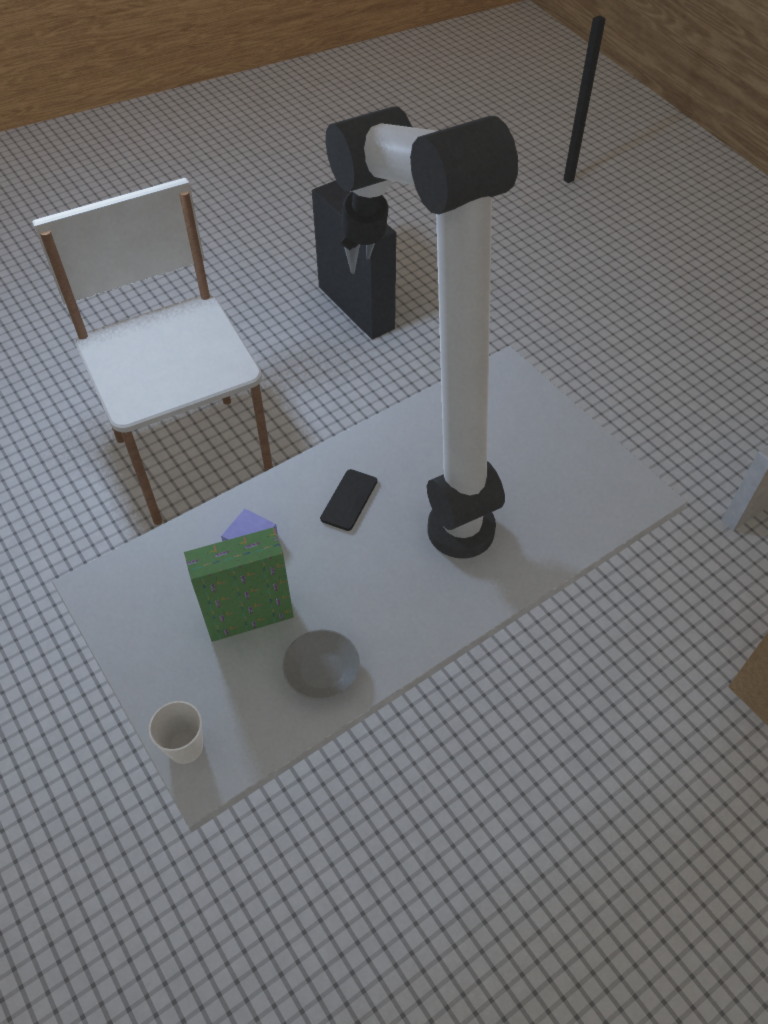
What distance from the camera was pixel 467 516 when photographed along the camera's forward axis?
1.673 meters

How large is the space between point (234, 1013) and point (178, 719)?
0.858 metres

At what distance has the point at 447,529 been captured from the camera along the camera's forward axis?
1.711m

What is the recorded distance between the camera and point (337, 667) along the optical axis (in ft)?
5.335

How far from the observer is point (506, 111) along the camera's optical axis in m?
4.166

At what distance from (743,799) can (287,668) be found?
132.6cm

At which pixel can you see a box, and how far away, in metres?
(240,583), 1.541 metres

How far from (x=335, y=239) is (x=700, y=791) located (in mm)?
2115

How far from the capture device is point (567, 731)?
2.329 meters

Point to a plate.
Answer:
(321,664)

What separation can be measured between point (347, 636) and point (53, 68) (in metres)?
3.518

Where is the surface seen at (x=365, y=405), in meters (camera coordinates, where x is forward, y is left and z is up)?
(3.031, 0.064, 0.369)

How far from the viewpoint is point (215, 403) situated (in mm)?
3037

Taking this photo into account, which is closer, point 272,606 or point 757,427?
point 272,606

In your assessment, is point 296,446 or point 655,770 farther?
point 296,446

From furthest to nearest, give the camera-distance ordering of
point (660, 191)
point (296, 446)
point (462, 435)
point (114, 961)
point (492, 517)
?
point (660, 191) → point (296, 446) → point (114, 961) → point (492, 517) → point (462, 435)

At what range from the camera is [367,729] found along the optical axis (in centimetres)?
233.2

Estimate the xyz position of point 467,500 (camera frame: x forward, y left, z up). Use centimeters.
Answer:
(165.8, -15.8, 2.2)

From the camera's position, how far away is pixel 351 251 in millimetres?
1635
